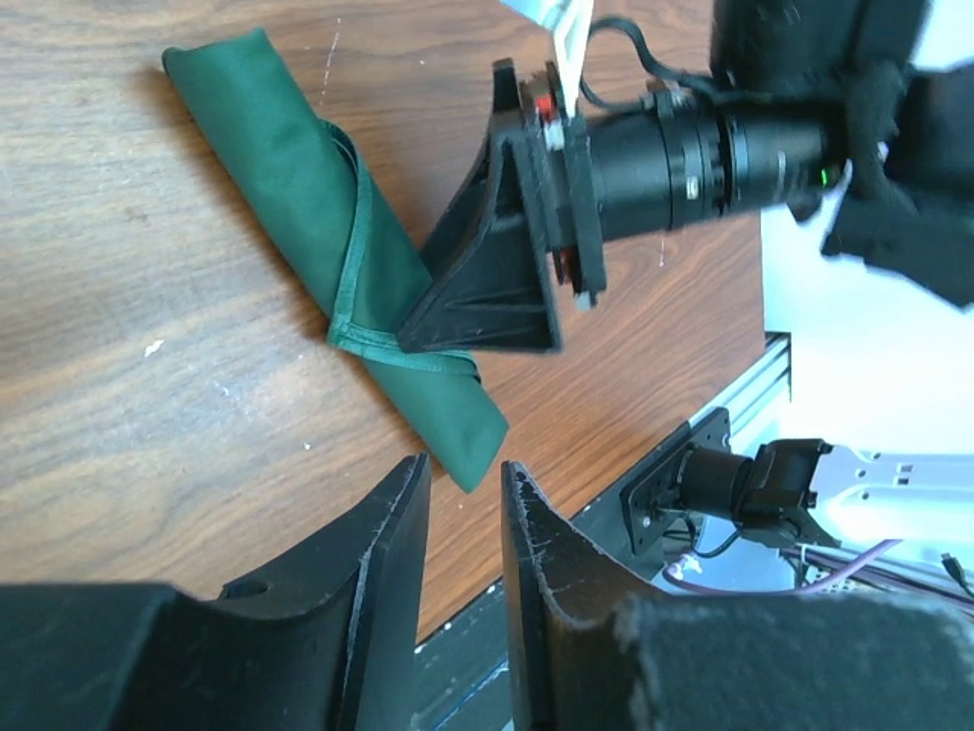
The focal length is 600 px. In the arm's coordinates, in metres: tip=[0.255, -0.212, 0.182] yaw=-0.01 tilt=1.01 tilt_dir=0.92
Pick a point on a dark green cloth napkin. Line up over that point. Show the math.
Dark green cloth napkin: at (299, 171)
Spot straight below the gripper: (217, 395)
Offset right in the image ≈ 0.026 m
Offset up in the image ≈ 0.099 m
Image right, in the arm's axes = (cos(yaw), sin(yaw)) = (cos(-0.01), sin(-0.01)) = (1.000, -0.010)
Image up, in the arm's axes = (-sin(yaw), cos(yaw)) = (0.010, 1.000)
Move = offset right × image right + offset up × image up = 0.026 × (1.000, -0.010) + 0.099 × (0.010, 1.000) = (0.027, 0.099) m
New position = tip + move = (0.255, -0.212) + (0.027, 0.099) = (0.282, -0.113) m
Distance to move = √(0.027² + 0.099²) = 0.103 m
Lined up before the move (within 0.02 m)? 0.103 ≥ 0.02, so no
